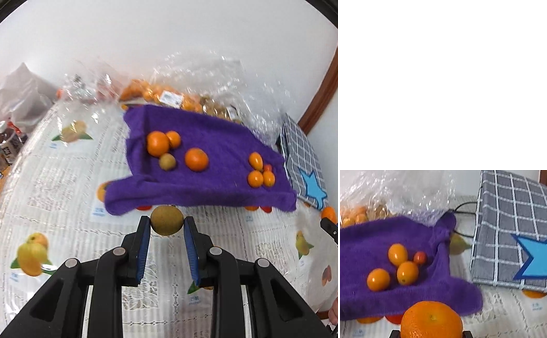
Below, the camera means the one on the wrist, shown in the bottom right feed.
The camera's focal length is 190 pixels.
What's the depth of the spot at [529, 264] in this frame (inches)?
10.4 inches
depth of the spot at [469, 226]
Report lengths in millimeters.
389 millimeters
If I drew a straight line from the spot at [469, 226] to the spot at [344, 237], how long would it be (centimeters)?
26.8 centimeters
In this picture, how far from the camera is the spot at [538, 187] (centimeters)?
39.6 centimeters
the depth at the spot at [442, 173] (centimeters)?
32.8 centimeters
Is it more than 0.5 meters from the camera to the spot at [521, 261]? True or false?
false
